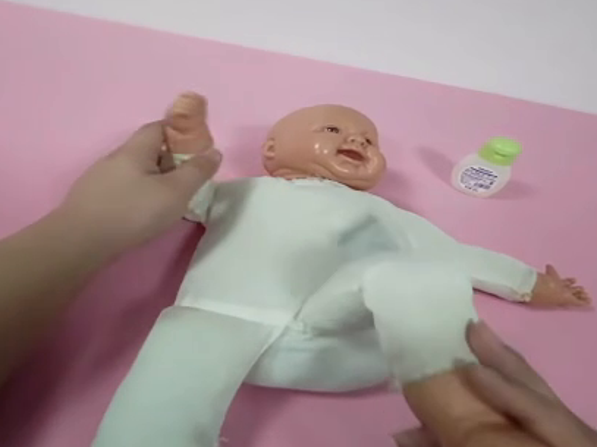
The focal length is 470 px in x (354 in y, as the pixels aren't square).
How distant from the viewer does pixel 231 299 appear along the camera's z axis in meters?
0.32

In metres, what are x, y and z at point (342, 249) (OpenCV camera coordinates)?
(0.032, 0.022, 0.348)

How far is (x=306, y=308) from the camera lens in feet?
1.00

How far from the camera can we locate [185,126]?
333 millimetres

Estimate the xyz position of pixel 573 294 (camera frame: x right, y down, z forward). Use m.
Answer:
(0.248, 0.081, 0.449)

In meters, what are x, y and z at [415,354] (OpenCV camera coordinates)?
(0.052, 0.074, 0.231)

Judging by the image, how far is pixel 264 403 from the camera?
0.32 m

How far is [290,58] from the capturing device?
25.19 inches

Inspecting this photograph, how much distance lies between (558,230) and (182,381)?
1.555 ft

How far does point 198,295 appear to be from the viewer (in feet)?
1.06

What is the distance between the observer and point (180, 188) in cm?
32.0

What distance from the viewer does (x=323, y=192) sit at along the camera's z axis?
0.40 metres

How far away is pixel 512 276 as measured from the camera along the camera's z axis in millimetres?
417

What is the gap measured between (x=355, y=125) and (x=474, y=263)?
0.614 feet
